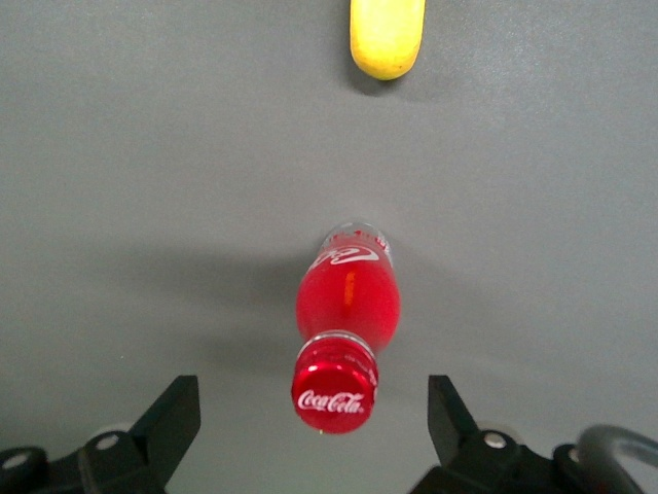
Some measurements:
how far the spot at pixel column 615, row 217 from the spot at pixel column 254, row 76
Report lengths in millimeters. Answer: approx. 278 mm
checking depth order, the spot at pixel column 480, row 445 or the spot at pixel column 81, row 310 nearer the camera? Answer: the spot at pixel column 480, row 445
Measure the straight-line distance from the spot at pixel column 255, row 456 to the spot at pixel column 478, row 28. Report lengths in millimeters. Answer: approx. 379 mm
How far would I have to move to get from the spot at pixel column 480, row 445 to the spot at pixel column 81, row 310 in a straight line? Report lengths in millimeters. Answer: approx. 337 mm
